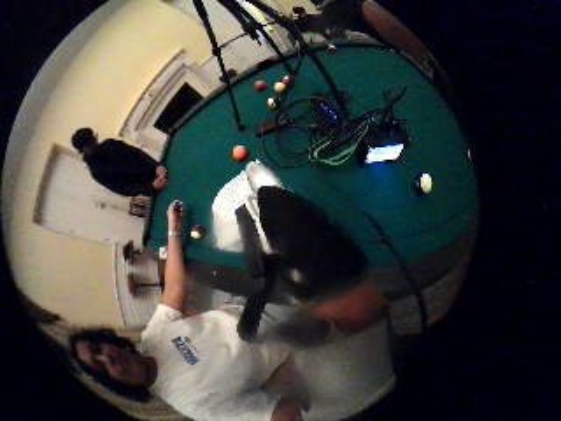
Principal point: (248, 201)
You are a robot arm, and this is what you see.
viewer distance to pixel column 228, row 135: 0.648 m.
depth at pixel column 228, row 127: 0.671 m.
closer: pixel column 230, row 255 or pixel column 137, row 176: Pixel column 230, row 255.
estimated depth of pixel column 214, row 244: 0.518 m.
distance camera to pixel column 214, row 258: 0.457 m.
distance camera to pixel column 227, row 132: 0.666 m.
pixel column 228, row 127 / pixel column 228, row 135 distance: 0.070 m.
